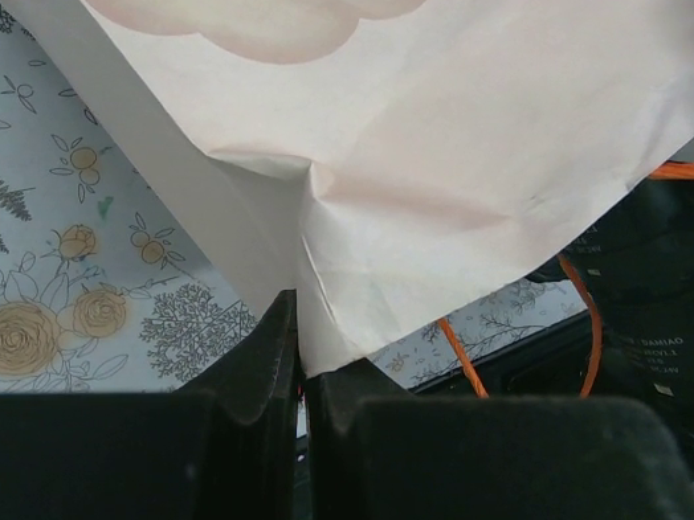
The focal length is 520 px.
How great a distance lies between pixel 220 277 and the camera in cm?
29.9

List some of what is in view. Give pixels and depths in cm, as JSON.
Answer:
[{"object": "printed paper bag", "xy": [489, 121], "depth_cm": 13.5}, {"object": "floral counter", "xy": [0, 226], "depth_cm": 24.1}]

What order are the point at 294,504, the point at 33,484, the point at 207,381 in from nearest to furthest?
the point at 33,484, the point at 207,381, the point at 294,504

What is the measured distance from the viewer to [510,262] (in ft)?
0.388

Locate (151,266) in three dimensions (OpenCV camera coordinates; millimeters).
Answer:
(-108, 4, 279)

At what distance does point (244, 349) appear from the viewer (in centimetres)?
9.9

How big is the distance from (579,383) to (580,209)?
0.366 metres

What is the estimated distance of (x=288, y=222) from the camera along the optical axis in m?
0.115

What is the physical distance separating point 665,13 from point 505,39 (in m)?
0.053

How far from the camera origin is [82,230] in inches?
10.24

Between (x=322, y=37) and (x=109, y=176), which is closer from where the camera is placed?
(x=322, y=37)

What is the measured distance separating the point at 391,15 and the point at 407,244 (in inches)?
2.59

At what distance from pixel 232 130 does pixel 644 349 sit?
18.0 cm

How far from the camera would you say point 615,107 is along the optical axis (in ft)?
0.468

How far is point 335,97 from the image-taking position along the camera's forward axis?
125 millimetres

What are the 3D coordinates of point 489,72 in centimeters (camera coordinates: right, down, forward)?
(3.8, -5.0, 14.0)

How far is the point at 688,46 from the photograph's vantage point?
154 mm

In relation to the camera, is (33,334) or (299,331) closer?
(299,331)
